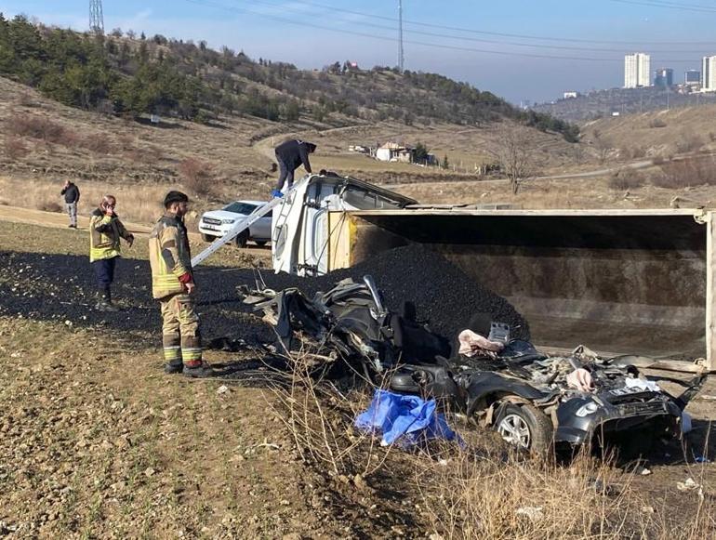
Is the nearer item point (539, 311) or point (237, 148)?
point (539, 311)

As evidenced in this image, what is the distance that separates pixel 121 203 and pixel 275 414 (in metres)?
26.3

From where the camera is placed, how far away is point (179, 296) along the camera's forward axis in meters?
7.14

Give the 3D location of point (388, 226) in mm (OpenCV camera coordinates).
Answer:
(489, -707, 12805)

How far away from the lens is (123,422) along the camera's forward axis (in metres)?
6.05

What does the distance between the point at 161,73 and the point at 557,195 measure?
152 feet

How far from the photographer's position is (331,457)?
5.34 m

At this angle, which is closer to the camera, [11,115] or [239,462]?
[239,462]

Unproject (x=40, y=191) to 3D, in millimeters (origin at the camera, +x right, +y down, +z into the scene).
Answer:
(-12181, -2996, 30375)

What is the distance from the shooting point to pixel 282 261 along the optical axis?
1306 centimetres

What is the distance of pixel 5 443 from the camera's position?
564 centimetres

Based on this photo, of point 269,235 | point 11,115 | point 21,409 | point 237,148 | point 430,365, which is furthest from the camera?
point 237,148

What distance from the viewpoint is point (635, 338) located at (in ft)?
32.2

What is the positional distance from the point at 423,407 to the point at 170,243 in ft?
8.78

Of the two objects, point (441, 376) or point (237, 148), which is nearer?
point (441, 376)

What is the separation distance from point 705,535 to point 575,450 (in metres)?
1.90

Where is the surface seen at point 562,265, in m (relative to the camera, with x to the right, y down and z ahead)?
(2.86, -0.07, 11.09)

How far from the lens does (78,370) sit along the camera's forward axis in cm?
730

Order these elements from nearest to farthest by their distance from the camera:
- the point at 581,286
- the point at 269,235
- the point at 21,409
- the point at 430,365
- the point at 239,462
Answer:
1. the point at 239,462
2. the point at 21,409
3. the point at 430,365
4. the point at 581,286
5. the point at 269,235

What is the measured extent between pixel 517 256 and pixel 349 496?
7.16 metres

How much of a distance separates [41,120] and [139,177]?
1233 centimetres

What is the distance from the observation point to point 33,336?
8.40 m

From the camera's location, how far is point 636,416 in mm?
6238
